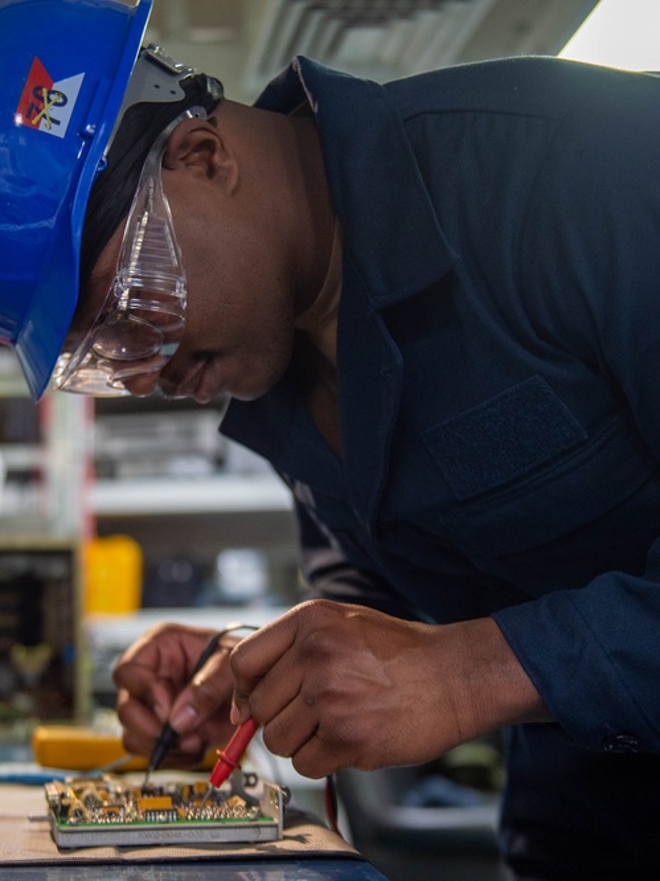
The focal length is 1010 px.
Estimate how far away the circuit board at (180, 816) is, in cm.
77.7
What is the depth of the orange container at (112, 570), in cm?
319.1
